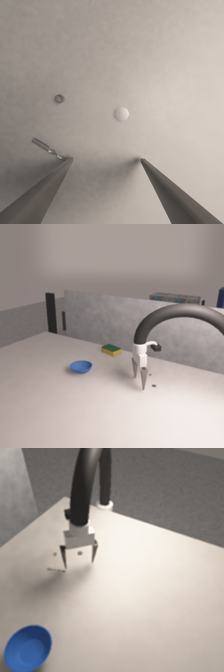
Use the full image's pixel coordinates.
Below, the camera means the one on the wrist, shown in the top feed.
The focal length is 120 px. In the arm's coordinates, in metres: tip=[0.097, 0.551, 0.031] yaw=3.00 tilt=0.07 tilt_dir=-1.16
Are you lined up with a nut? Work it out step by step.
Nut: pixel (57, 98)
Spot straight below the gripper: (107, 157)
Offset right in the image ≈ -0.078 m
Offset up in the image ≈ 0.090 m
Image right, in the arm's axes = (cos(yaw), sin(yaw)) = (cos(3.00), sin(3.00)) = (-0.990, 0.141)
Image up, in the arm's axes = (-sin(yaw), cos(yaw)) = (-0.141, -0.990)
Move = offset right × image right + offset up × image up = -0.078 × (-0.990, 0.141) + 0.090 × (-0.141, -0.990) = (0.065, -0.100) m
Goal = tip + move = (0.097, 0.551) + (0.065, -0.100) = (0.162, 0.451) m
Distance to move = √(0.065² + (-0.100)²) = 0.119 m
Lined up (within 0.02 m)? 0.119 ≥ 0.02, so no
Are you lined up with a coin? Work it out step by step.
Coin: pixel (121, 114)
Spot straight below the gripper: (107, 157)
Offset right in the image ≈ 0.022 m
Offset up in the image ≈ 0.068 m
Image right, in the arm's axes = (cos(yaw), sin(yaw)) = (cos(3.00), sin(3.00)) = (-0.990, 0.141)
Image up, in the arm's axes = (-sin(yaw), cos(yaw)) = (-0.141, -0.990)
Move = offset right × image right + offset up × image up = 0.022 × (-0.990, 0.141) + 0.068 × (-0.141, -0.990) = (-0.031, -0.064) m
Goal = tip + move = (0.097, 0.551) + (-0.031, -0.064) = (0.066, 0.487) m
Distance to move = √((-0.031)² + (-0.064)²) = 0.071 m
Lined up (within 0.02 m)? 0.071 ≥ 0.02, so no
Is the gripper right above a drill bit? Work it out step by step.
Drill bit: pixel (48, 149)
Spot straight below the gripper: (107, 157)
Offset right in the image ≈ -0.089 m
Offset up in the image ≈ 0.013 m
Image right, in the arm's axes = (cos(yaw), sin(yaw)) = (cos(3.00), sin(3.00)) = (-0.990, 0.141)
Image up, in the arm's axes = (-sin(yaw), cos(yaw)) = (-0.141, -0.990)
Move = offset right × image right + offset up × image up = -0.089 × (-0.990, 0.141) + 0.013 × (-0.141, -0.990) = (0.086, -0.025) m
Goal = tip + move = (0.097, 0.551) + (0.086, -0.025) = (0.183, 0.526) m
Distance to move = √(0.086² + (-0.025)²) = 0.090 m
Lined up (within 0.02 m)? 0.090 ≥ 0.02, so no
